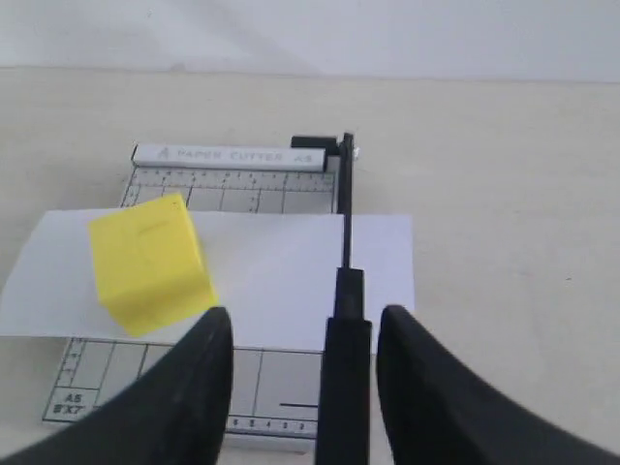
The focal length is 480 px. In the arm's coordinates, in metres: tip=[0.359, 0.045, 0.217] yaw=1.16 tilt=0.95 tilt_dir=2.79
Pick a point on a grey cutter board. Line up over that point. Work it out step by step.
Grey cutter board: at (274, 401)
Spot straight below the gripper: (327, 459)
Error right in the picture ≈ -0.032 m
Error up in the picture ≈ 0.028 m
Picture right, in the arm's axes = (cos(yaw), sin(yaw)) = (cos(1.16), sin(1.16)) = (0.399, 0.917)
Picture up, in the arm's axes = (-sin(yaw), cos(yaw)) = (-0.917, 0.399)
Move = error right × picture right + error up × picture up = -0.032 × (0.399, 0.917) + 0.028 × (-0.917, 0.399) = (-0.038, -0.018) m
Goal = tip + move = (0.359, 0.045) + (-0.038, -0.018) = (0.321, 0.027) m
Distance to move = √((-0.038)² + (-0.018)²) = 0.042 m
Lined up to begin with (within 0.02 m)? 0.042 ≥ 0.02, so no
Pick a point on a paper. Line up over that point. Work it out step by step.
Paper: at (274, 263)
Spot straight below the gripper: (327, 459)
Error right in the picture ≈ -0.036 m
Error up in the picture ≈ 0.124 m
Picture right, in the arm's axes = (cos(yaw), sin(yaw)) = (cos(1.16), sin(1.16)) = (0.399, 0.917)
Picture up, in the arm's axes = (-sin(yaw), cos(yaw)) = (-0.917, 0.399)
Move = error right × picture right + error up × picture up = -0.036 × (0.399, 0.917) + 0.124 × (-0.917, 0.399) = (-0.128, 0.016) m
Goal = tip + move = (0.359, 0.045) + (-0.128, 0.016) = (0.231, 0.061) m
Distance to move = √((-0.128)² + 0.016²) = 0.129 m
Lined up to begin with (within 0.02 m)? 0.129 ≥ 0.02, so no
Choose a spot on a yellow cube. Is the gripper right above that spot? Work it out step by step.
Yellow cube: at (151, 275)
Spot straight below the gripper: (327, 459)
Error right in the picture ≈ -0.101 m
Error up in the picture ≈ 0.086 m
Picture right, in the arm's axes = (cos(yaw), sin(yaw)) = (cos(1.16), sin(1.16)) = (0.399, 0.917)
Picture up, in the arm's axes = (-sin(yaw), cos(yaw)) = (-0.917, 0.399)
Move = error right × picture right + error up × picture up = -0.101 × (0.399, 0.917) + 0.086 × (-0.917, 0.399) = (-0.119, -0.058) m
Goal = tip + move = (0.359, 0.045) + (-0.119, -0.058) = (0.240, -0.013) m
Distance to move = √((-0.119)² + (-0.058)²) = 0.132 m
Lined up (within 0.02 m)? 0.132 ≥ 0.02, so no
